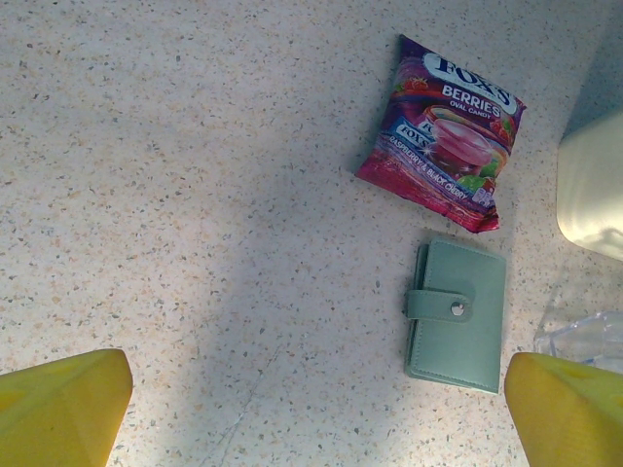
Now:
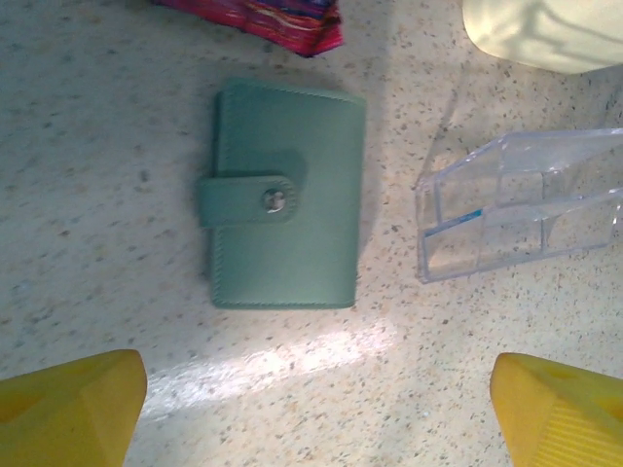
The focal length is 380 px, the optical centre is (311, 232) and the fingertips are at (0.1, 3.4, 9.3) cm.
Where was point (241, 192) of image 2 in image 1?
[438, 300]
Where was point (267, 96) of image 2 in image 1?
[454, 249]
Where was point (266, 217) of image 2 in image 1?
[452, 317]
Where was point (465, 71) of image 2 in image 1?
[561, 253]
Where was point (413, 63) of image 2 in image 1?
[528, 244]
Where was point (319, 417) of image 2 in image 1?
out of view
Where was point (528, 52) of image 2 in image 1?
[605, 250]
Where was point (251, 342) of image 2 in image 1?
[423, 410]
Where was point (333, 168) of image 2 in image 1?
[489, 296]
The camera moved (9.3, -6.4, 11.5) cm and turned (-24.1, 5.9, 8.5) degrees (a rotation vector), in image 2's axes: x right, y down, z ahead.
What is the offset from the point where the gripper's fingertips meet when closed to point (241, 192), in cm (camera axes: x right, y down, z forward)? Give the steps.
In image 1: (438, 300)
Lens distortion: small
With the camera's turn undone = (438, 300) rotated by (24.1, -5.9, -8.5) degrees = (394, 122)
Parallax in x = 394 - 241 = 153 px
Pixels from centre = 394 - 311 = 83 px
Depth = (focal length * move right - pixels from centre * move ahead) / parallax = (380 * 9.3 - 83 * 11.5) / 153 = (3534 - 954.5) / 153 = 2579.5 / 153 = 16.9 cm
Right of the camera = (x - centre x) * depth / focal length = (241 - 311) * 16.9 / 380 = -3.1 cm
Down from the camera = (y - centre y) * depth / focal length = (192 - 232) * 16.9 / 380 = -1.8 cm
From the fingertips = (right, down, depth) - fingertips = (-3.1, -1.8, 16.9) - (0.1, 3.4, 9.3) = (-3.2, -5.2, 7.6) cm
Between the fingers? no
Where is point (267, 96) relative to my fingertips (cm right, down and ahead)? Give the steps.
In image 1: (454, 249)
Lens distortion: small
With the camera's turn undone = (454, 249) rotated by (24.1, -5.9, -8.5) degrees = (409, 64)
Parallax in x = 409 - 267 = 142 px
Pixels from centre = 409 - 311 = 98 px
Depth = (focal length * move right - pixels from centre * move ahead) / parallax = (380 * 9.3 - 98 * 11.5) / 142 = (3534 - 1127) / 142 = 2407 / 142 = 17.0 cm
Right of the camera = (x - centre x) * depth / focal length = (267 - 311) * 17.0 / 380 = -2.0 cm
Down from the camera = (y - centre y) * depth / focal length = (96 - 232) * 17.0 / 380 = -6.1 cm
From the fingertips = (right, down, depth) - fingertips = (-2.0, -6.1, 17.0) - (0.1, 3.4, 9.3) = (-2.1, -9.5, 7.7) cm
Between the fingers? no
